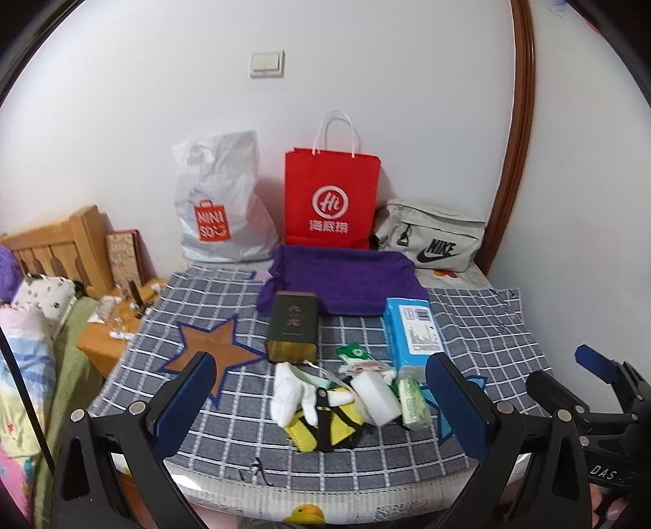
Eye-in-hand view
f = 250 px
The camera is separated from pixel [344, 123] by 571 mm.
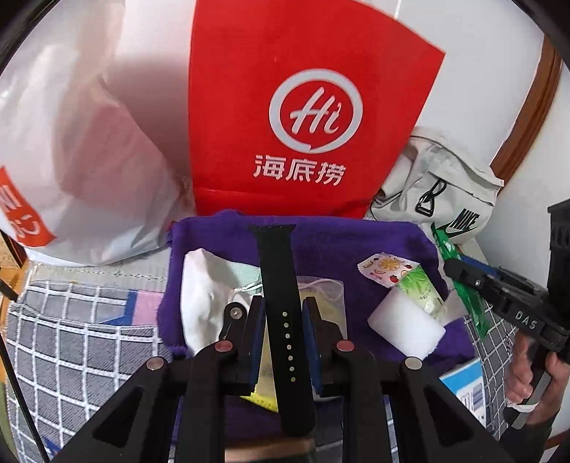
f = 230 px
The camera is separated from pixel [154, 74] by 191 mm.
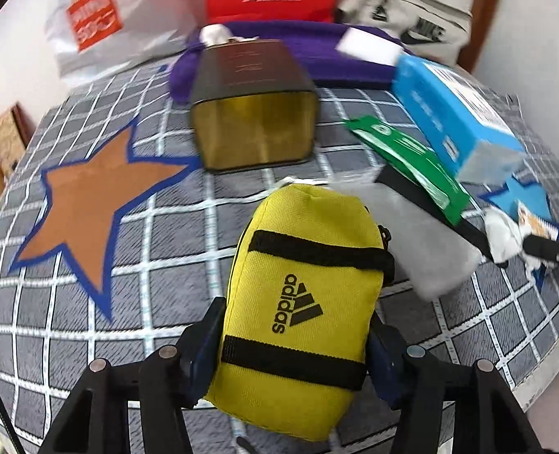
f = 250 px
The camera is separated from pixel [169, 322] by 119 mm.
